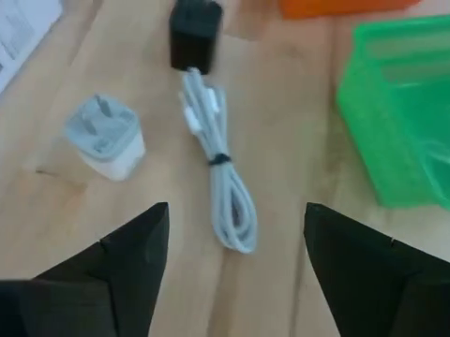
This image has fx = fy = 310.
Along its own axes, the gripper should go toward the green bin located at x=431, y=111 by 15.1cm to the right and 1.5cm up.
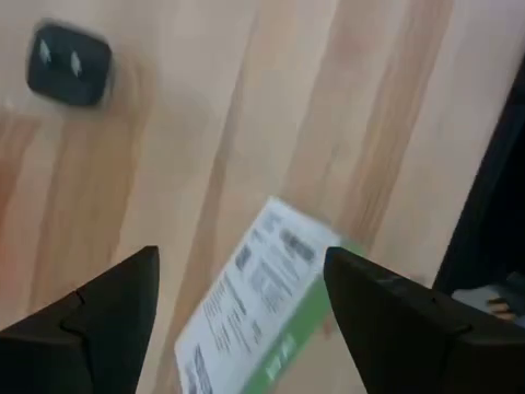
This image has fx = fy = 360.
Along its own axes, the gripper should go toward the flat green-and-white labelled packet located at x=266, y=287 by 1.6cm to the right and 4.4cm down.
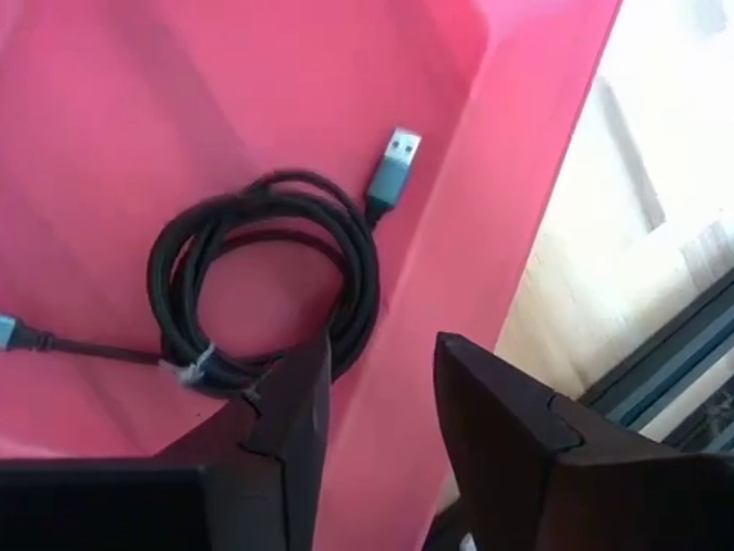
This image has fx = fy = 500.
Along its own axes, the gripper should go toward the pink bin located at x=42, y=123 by 11.8cm to the left and 4.4cm up.
